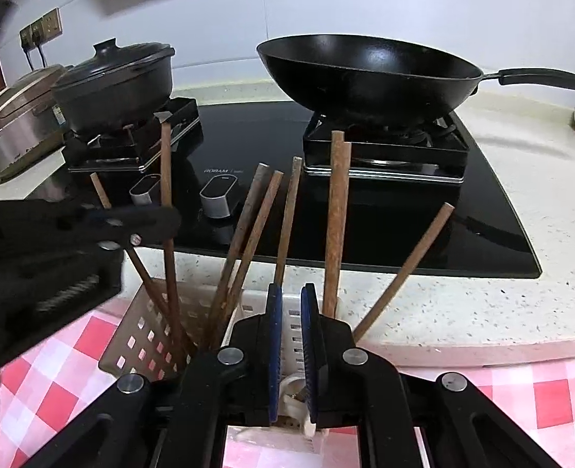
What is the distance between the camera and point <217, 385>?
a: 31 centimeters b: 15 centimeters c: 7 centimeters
c
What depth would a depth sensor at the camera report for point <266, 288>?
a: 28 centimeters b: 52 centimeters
a
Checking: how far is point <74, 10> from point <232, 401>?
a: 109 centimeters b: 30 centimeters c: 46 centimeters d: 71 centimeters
a
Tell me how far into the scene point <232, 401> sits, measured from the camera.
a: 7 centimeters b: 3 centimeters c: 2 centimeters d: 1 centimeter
a
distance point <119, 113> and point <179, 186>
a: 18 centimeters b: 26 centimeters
a
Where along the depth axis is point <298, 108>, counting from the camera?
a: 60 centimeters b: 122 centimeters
a
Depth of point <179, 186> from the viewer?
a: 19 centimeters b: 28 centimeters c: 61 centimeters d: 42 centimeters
d
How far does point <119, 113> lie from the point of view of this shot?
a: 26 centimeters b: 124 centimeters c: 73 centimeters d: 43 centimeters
d
